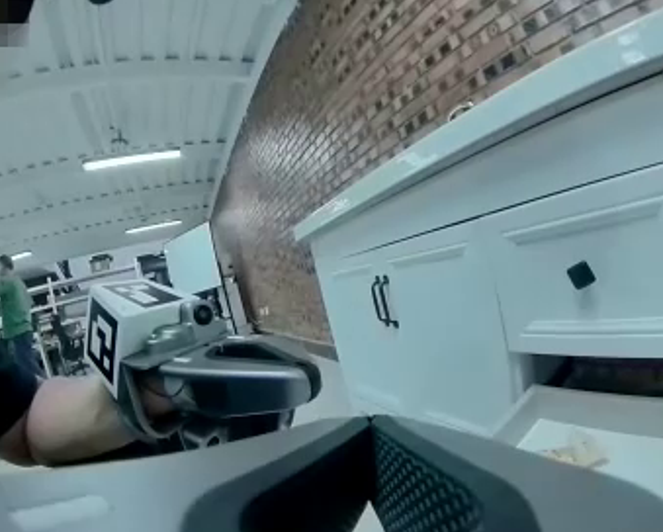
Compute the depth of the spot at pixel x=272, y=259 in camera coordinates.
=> 3.120 meters.
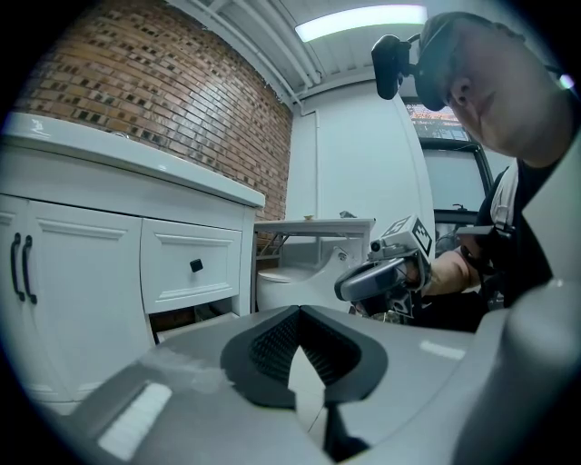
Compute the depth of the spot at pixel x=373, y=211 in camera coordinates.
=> 1.038 meters.
